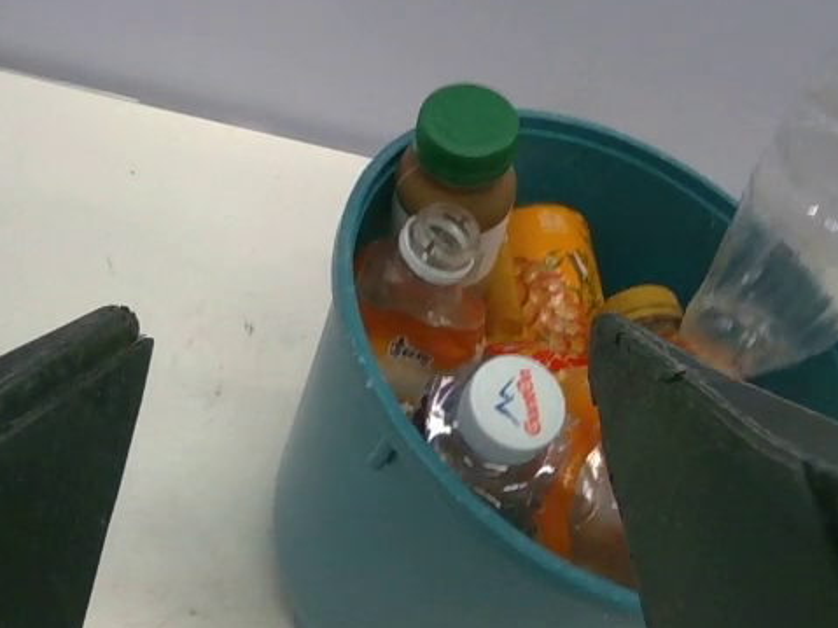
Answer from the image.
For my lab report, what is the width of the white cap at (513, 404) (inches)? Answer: 1.4 inches
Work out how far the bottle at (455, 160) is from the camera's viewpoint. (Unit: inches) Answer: 11.0 inches
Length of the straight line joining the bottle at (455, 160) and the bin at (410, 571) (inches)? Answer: 5.9 inches
